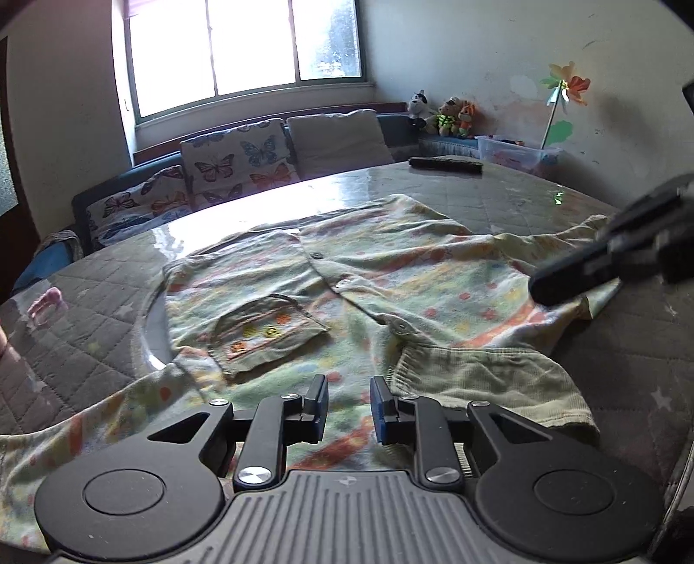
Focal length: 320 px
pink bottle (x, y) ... Pink bottle not visible
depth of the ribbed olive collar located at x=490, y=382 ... 16.9 cm
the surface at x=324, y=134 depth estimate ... 171.2 cm
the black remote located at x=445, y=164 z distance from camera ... 62.6 cm
